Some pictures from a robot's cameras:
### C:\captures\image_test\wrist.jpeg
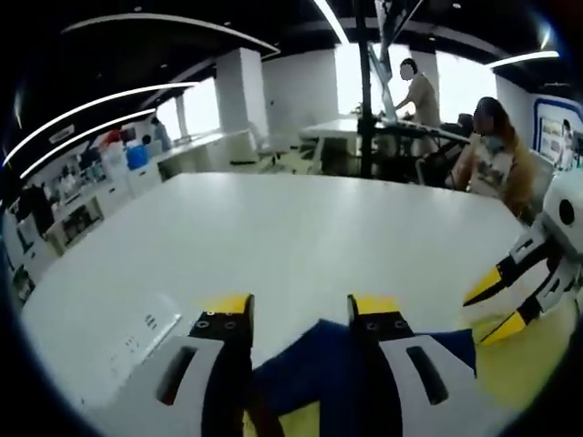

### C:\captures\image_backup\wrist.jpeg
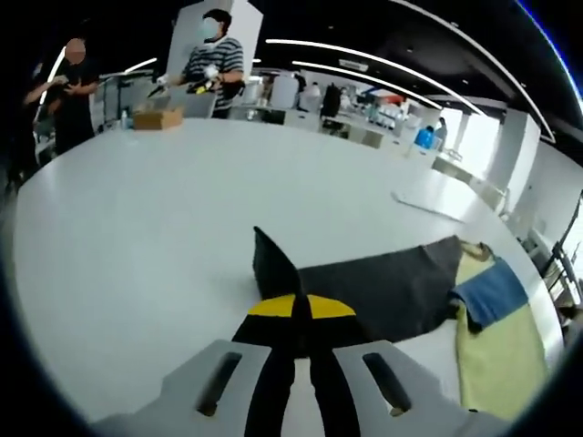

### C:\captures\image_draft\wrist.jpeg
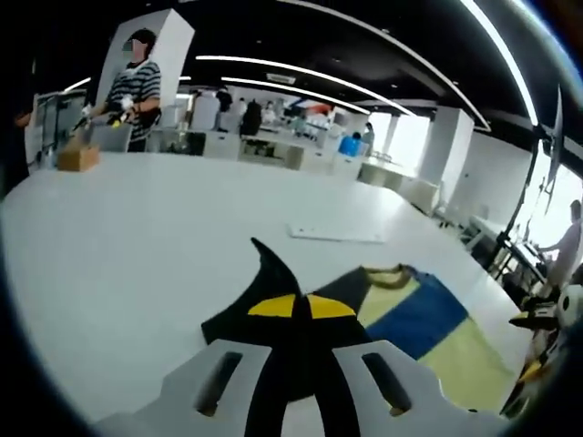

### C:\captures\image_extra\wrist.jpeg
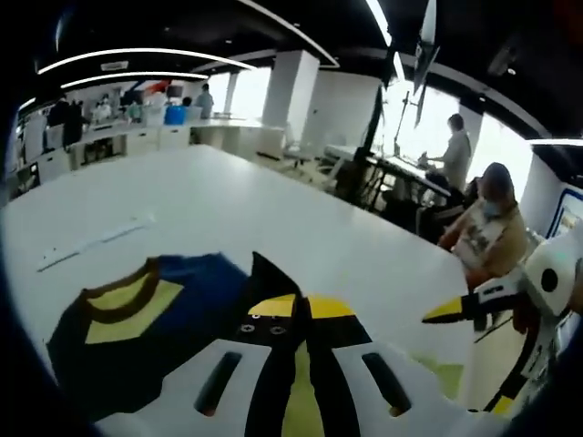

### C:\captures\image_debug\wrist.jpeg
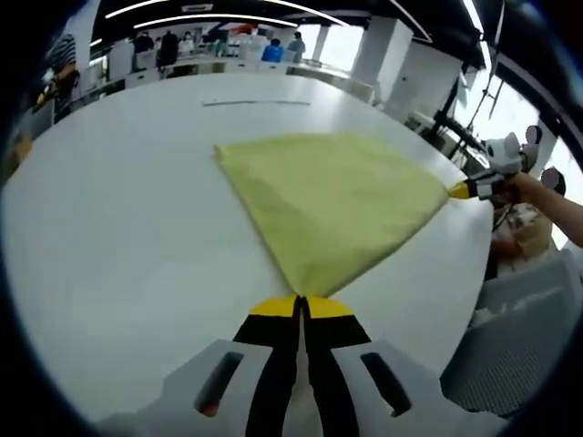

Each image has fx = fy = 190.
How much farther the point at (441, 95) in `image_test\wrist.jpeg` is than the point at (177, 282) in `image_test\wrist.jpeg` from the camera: 93.5 inches.
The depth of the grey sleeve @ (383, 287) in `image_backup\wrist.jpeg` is 8.2 inches.
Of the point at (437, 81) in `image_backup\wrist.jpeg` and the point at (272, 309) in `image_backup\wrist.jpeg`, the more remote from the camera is the point at (437, 81) in `image_backup\wrist.jpeg`.
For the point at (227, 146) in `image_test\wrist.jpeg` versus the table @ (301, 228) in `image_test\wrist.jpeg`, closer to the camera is the table @ (301, 228) in `image_test\wrist.jpeg`.
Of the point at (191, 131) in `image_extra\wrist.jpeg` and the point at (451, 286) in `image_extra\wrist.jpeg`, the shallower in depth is the point at (451, 286) in `image_extra\wrist.jpeg`.
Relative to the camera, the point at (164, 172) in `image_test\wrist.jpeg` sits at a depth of 78.5 inches.
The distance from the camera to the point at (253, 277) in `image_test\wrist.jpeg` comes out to 8.5 inches.
